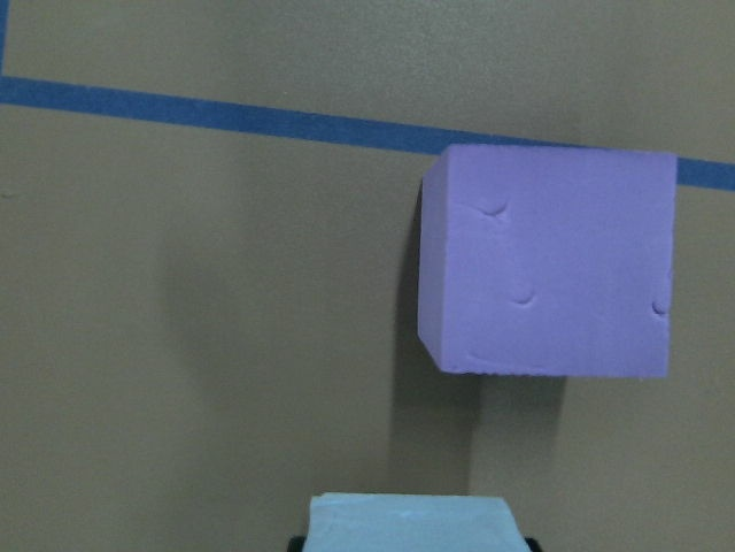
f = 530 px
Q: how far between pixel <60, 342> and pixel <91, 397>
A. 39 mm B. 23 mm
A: B
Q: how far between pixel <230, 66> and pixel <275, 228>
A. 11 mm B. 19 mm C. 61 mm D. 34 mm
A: C
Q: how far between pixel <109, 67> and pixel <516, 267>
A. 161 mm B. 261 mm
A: A
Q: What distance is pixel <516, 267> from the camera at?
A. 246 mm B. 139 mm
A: B
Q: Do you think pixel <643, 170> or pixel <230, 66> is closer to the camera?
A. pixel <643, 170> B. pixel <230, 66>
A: A
